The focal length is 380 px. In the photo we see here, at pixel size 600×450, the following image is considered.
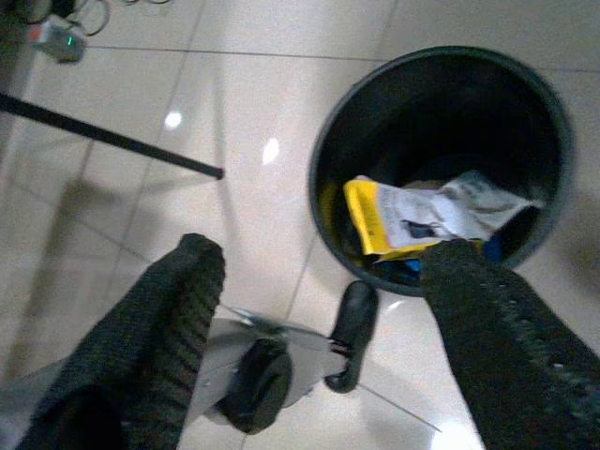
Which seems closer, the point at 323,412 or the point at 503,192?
the point at 503,192

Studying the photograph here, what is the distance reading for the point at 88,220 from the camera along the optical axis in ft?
3.632

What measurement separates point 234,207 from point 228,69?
33.3 centimetres

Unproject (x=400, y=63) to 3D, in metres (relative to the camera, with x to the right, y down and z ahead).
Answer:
(0.105, -0.166, 0.392)

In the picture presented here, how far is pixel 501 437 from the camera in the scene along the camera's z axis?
0.216ft

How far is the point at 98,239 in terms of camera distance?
106.3 cm

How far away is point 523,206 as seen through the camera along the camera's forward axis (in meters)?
0.472

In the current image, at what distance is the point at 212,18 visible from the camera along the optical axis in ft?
3.042

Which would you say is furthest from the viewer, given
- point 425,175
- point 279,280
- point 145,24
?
point 145,24

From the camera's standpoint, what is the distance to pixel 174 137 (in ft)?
3.084

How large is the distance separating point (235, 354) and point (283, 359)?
55 mm

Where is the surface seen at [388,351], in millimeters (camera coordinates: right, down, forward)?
(142, 210, 606)

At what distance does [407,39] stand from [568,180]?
1.501 ft

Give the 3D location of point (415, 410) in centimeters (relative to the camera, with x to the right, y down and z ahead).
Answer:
(17.6, 28.8, 57.1)

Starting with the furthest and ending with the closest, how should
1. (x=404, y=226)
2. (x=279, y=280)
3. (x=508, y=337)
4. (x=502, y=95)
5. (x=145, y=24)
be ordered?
(x=145, y=24) → (x=279, y=280) → (x=404, y=226) → (x=502, y=95) → (x=508, y=337)

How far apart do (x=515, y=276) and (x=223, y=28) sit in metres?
0.979

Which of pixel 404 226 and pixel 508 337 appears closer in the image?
pixel 508 337

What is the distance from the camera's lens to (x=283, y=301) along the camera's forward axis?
70.6cm

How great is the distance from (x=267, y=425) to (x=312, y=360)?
4.29 inches

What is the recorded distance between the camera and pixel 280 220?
73.3 centimetres

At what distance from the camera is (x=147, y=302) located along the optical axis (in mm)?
68

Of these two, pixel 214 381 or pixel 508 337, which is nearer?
pixel 508 337

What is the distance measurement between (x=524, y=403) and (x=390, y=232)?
0.414 m
